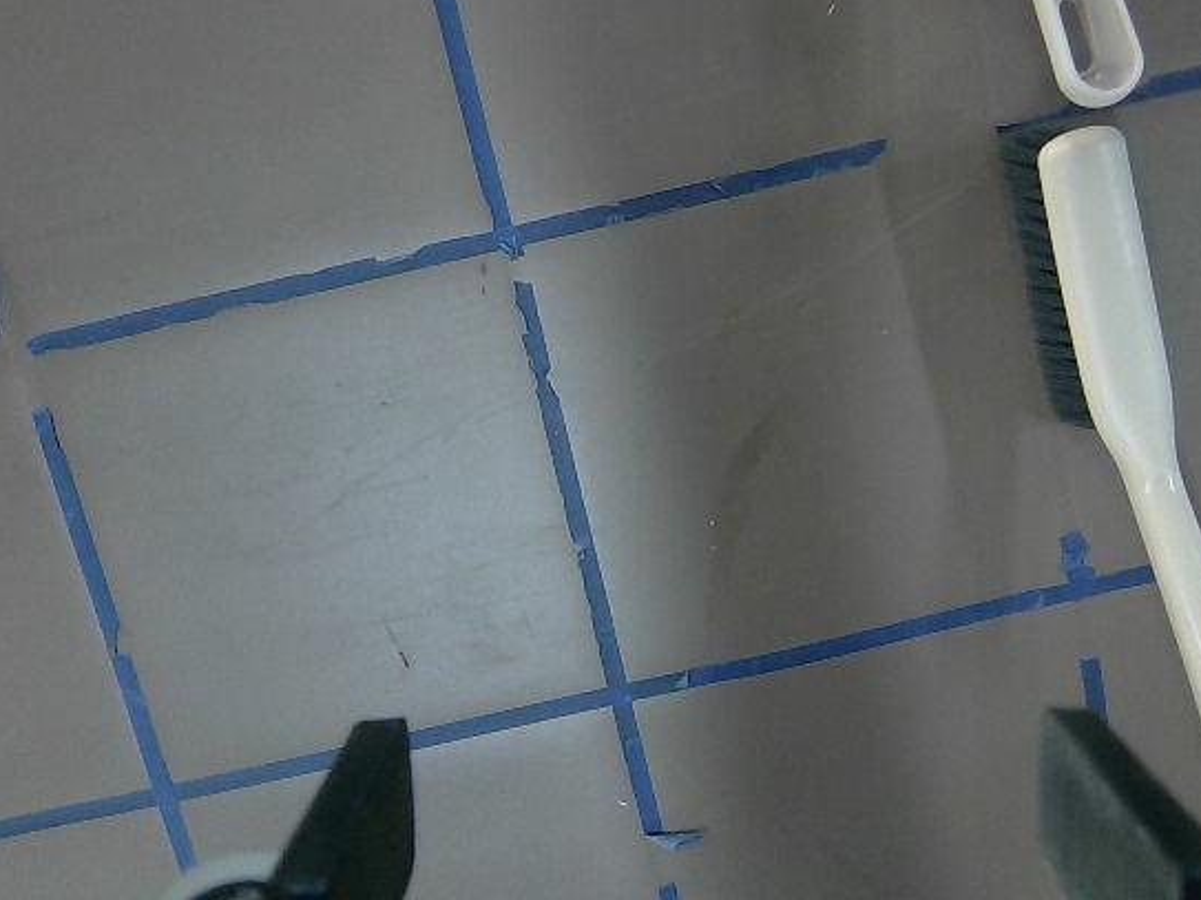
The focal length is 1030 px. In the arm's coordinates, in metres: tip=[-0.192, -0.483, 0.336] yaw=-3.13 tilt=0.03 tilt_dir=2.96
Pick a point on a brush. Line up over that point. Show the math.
Brush: pixel (1071, 180)
Spot straight below the gripper: (648, 407)
Offset right in the picture ≈ 0.183 m
Offset up in the picture ≈ 0.102 m
Picture right, in the arm's axes = (cos(yaw), sin(yaw)) = (cos(-3.13), sin(-3.13)) = (-1.000, -0.012)
Picture up, in the arm's axes = (-sin(yaw), cos(yaw)) = (0.012, -1.000)
Move = offset right × picture right + offset up × picture up = 0.183 × (-1.000, -0.012) + 0.102 × (0.012, -1.000) = (-0.182, -0.104) m
Target = tip + move = (-0.192, -0.483) + (-0.182, -0.104) = (-0.374, -0.587) m
Distance to move = √((-0.182)² + (-0.104)²) = 0.210 m
Lined up before moving (within 0.02 m)? 0.210 ≥ 0.02, so no
